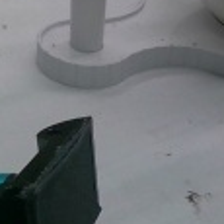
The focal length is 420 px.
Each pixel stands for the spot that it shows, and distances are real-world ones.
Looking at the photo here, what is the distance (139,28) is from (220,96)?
0.252ft

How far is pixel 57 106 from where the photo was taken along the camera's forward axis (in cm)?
24.7

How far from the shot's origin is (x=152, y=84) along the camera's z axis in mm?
271

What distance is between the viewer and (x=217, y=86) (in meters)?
0.276

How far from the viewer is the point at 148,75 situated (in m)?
0.279

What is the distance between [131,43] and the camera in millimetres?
282

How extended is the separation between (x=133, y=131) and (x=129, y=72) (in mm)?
54

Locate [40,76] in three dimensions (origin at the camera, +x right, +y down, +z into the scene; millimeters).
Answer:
(-41, -20, 267)

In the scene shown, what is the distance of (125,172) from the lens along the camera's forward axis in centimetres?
20.8

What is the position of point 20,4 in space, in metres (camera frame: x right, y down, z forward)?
(-0.065, -0.079, 0.339)

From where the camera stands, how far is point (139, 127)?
0.236 m

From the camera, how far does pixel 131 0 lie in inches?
13.06

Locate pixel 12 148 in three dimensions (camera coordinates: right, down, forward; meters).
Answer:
(-0.047, 0.018, 0.216)

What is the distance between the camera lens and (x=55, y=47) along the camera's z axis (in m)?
0.268

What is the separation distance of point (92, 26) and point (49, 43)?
0.097 feet
